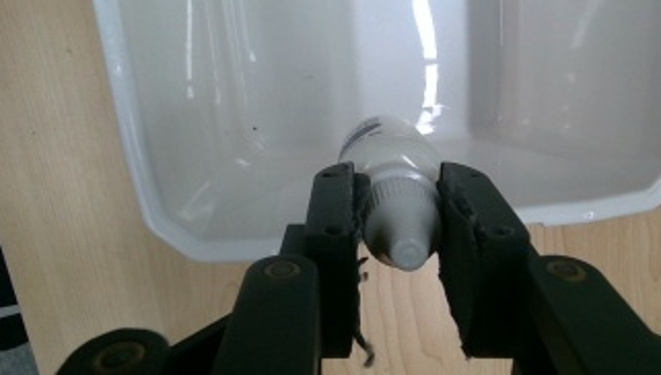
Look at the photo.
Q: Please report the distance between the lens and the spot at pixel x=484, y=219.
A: 8.0 centimeters.
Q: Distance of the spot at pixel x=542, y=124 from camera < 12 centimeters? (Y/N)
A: N.
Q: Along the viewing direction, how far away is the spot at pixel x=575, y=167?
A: 17.4 centimeters.
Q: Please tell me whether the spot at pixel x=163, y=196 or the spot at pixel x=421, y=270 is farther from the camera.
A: The spot at pixel x=421, y=270.
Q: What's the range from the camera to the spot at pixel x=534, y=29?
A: 23.3 centimeters.
